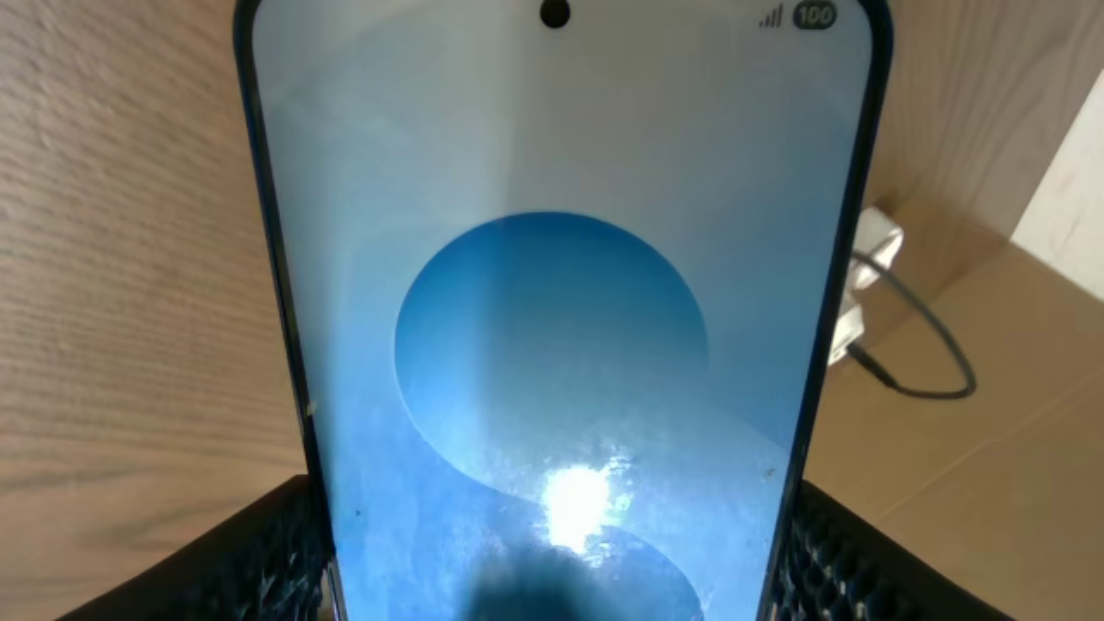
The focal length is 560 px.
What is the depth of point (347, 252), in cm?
7.6
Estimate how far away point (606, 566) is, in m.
0.094
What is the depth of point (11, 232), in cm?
12.6
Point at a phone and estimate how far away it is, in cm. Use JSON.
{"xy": [561, 171], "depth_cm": 7.1}
